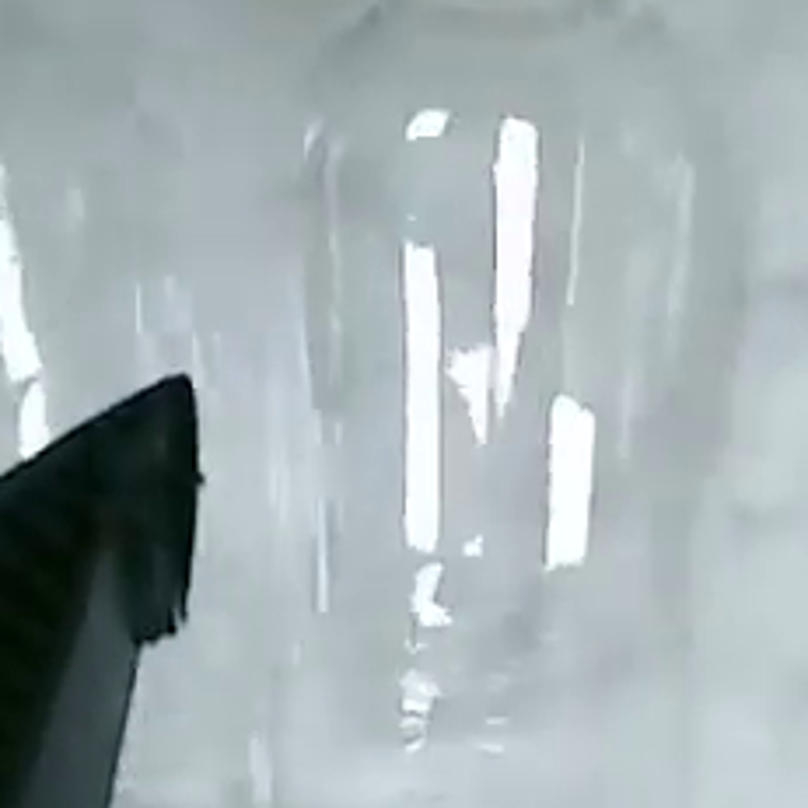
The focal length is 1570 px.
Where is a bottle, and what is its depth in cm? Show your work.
Pixel: (519, 215)
Edges: (317, 432), (708, 454)
Apparent size = √((708 − 317)² + (454 − 432)²) = 392 px
Real size ≈ 4.3 cm
Depth = focal length × real size ÷ apparent size = 1570 × 4.3 ÷ 392 = 17.2 cm
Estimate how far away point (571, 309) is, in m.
0.164
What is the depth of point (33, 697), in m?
0.098
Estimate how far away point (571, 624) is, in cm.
17.7
